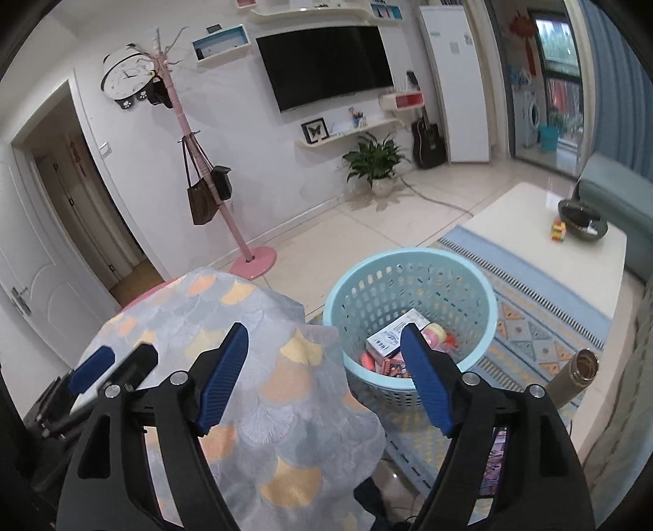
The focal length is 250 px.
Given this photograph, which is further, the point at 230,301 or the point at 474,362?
the point at 230,301

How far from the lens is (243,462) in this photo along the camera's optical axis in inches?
6.63

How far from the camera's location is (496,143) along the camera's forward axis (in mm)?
2057

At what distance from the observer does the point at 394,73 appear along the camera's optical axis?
1739mm

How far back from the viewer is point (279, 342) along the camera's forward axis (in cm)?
26.2

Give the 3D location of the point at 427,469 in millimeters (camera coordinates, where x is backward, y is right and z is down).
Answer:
(-338, 194, 392)

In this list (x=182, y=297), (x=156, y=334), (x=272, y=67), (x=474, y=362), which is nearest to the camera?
(x=474, y=362)

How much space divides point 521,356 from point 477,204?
59.62 inches

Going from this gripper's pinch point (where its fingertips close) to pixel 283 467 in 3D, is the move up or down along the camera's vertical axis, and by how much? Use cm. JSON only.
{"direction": "down", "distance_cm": 13.5}

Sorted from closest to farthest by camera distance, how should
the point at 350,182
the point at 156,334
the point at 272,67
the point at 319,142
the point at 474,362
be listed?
the point at 474,362
the point at 156,334
the point at 272,67
the point at 319,142
the point at 350,182

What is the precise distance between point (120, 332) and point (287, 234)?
164.2 cm

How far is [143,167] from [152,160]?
8.5 centimetres

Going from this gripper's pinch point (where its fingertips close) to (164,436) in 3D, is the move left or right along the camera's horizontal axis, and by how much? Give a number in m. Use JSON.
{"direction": "left", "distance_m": 0.046}

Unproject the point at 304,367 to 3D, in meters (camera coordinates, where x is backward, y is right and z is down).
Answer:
(-0.238, -0.022, 0.102)

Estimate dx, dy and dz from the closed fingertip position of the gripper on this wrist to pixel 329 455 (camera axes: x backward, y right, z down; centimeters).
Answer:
(-4.6, 0.2, 13.0)

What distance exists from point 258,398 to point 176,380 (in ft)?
0.58

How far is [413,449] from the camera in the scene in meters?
0.38

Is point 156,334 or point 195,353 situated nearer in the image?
point 195,353

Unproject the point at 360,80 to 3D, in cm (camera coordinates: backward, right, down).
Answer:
(-160.3, 26.9, -147.8)

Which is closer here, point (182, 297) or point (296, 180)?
point (182, 297)

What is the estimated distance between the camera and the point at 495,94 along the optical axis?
5.556 feet

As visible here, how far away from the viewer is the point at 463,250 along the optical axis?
75.5cm

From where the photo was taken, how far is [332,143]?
6.036 feet

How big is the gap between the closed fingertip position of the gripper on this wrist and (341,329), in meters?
0.29

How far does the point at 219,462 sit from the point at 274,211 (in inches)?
72.77

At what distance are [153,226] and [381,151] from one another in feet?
5.85

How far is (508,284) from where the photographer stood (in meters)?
0.59
